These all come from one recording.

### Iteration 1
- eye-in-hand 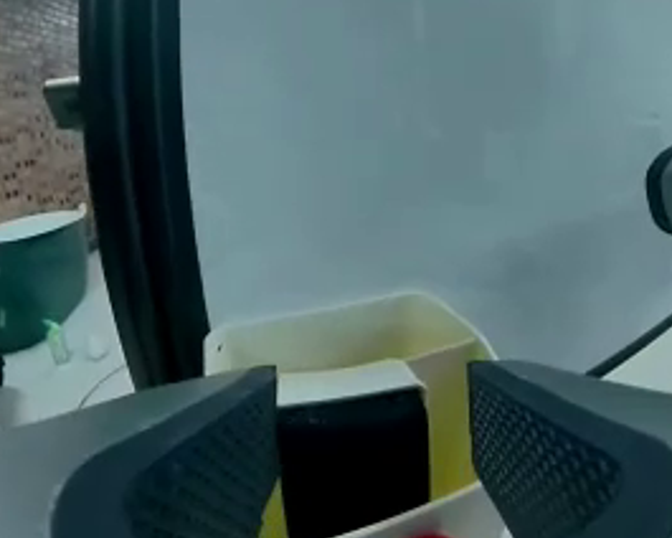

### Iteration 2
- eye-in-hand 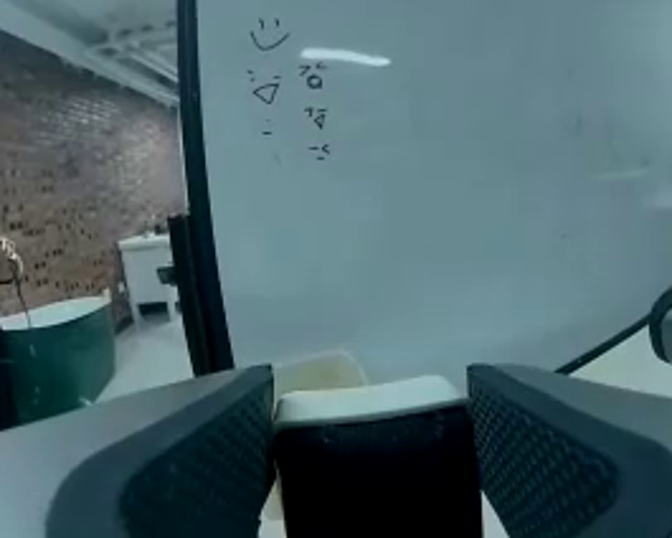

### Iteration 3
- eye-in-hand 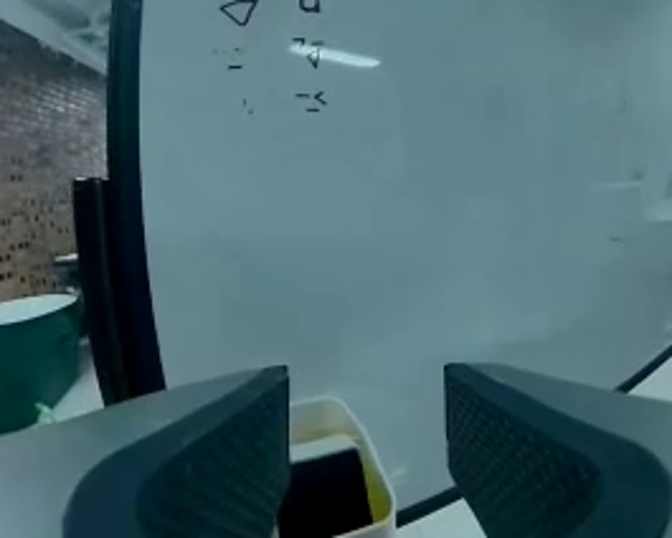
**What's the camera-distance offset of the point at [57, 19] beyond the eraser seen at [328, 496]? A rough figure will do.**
It's 88 inches deeper.

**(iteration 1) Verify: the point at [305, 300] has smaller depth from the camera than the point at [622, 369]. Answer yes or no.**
yes

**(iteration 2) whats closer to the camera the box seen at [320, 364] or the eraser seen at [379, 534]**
The eraser is the nearer one.

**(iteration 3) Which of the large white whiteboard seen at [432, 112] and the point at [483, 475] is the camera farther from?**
The large white whiteboard seen at [432, 112] is deeper.

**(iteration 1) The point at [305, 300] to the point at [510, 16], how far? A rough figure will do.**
Approximately 8 inches.

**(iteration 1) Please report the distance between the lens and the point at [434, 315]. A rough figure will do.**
Estimated at 8 inches.

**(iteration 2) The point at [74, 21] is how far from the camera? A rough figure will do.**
Approximately 99 inches.

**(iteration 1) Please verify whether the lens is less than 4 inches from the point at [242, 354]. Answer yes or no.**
no

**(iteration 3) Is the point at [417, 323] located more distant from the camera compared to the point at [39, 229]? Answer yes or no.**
no

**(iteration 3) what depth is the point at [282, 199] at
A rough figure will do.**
Roughly 10 inches.

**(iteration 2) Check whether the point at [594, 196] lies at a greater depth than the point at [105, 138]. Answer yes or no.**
no

